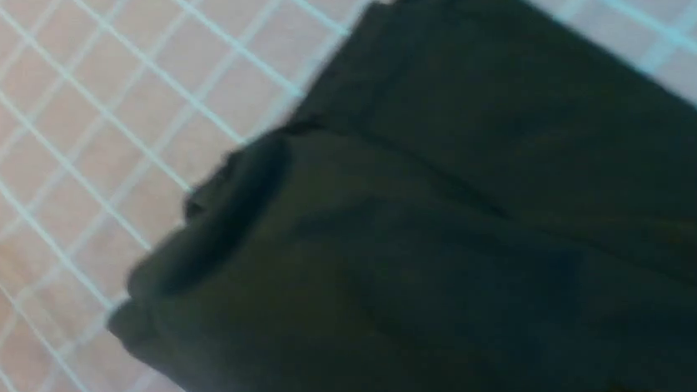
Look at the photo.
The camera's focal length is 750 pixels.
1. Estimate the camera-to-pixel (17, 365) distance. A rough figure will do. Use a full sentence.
Seen from the camera, pixel (17, 365) lies at a depth of 43 cm.
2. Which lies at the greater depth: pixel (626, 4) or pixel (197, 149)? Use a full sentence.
Measured from the camera, the farther of pixel (626, 4) and pixel (197, 149) is pixel (197, 149).
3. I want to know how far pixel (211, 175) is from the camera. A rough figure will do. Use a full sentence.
The range from the camera to pixel (211, 175) is 42 cm.
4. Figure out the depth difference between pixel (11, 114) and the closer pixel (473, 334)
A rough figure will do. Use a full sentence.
The difference in camera distance, pixel (11, 114) minus pixel (473, 334), is 17 cm.
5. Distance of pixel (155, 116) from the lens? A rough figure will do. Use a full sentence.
Measured from the camera, pixel (155, 116) is 45 cm away.
